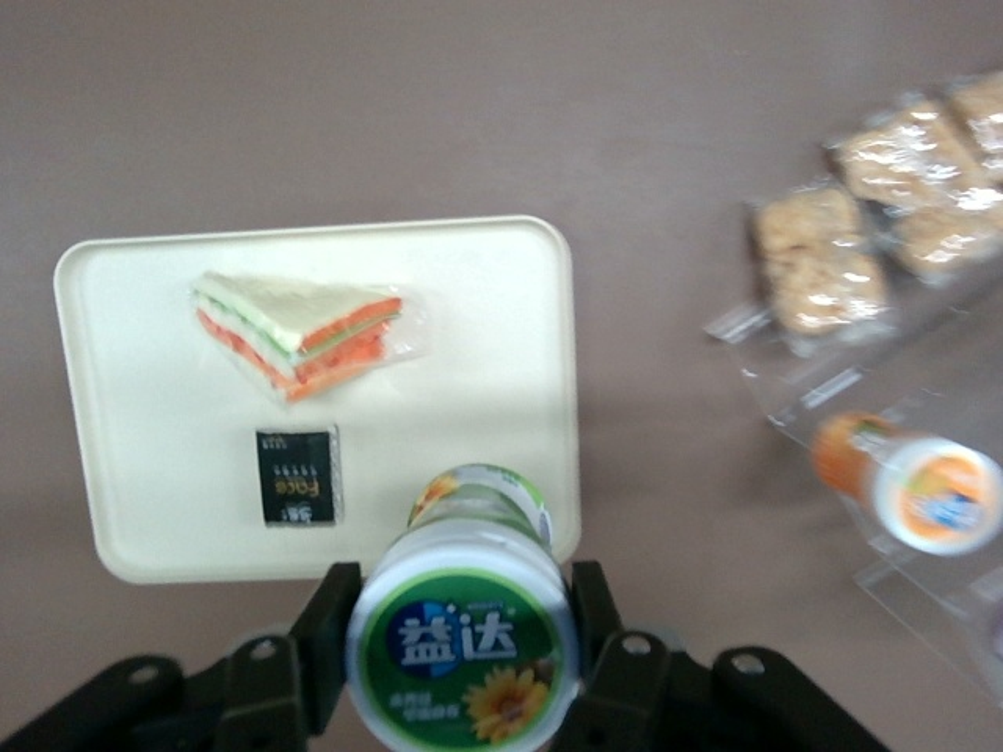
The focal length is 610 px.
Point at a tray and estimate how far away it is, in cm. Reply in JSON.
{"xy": [168, 415], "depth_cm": 47.0}
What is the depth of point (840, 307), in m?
0.39
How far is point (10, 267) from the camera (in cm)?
45.8
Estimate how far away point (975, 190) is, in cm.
38.6
